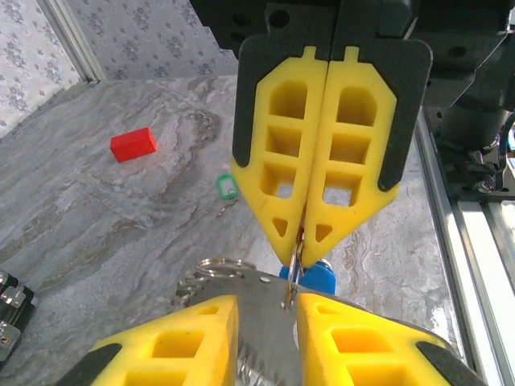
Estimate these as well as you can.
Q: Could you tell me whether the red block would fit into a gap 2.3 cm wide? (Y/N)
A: N
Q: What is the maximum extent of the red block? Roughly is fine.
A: approximately 6 cm
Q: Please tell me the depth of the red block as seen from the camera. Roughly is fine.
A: approximately 47 cm
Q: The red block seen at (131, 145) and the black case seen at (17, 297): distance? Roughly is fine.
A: approximately 25 cm
